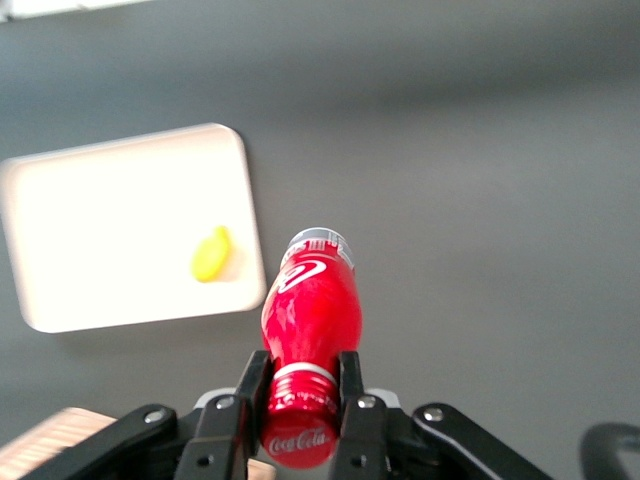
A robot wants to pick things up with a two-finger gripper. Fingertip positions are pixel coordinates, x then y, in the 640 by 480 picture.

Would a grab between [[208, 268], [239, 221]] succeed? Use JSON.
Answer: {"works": false, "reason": "finger_hits_object"}

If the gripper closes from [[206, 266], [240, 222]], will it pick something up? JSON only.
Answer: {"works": false, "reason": "finger_hits_object"}

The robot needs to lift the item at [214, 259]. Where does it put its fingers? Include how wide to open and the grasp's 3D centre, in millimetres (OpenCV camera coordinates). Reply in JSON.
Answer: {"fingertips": [[190, 243], [244, 262]], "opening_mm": 83, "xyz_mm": [-152, 18, 547]}

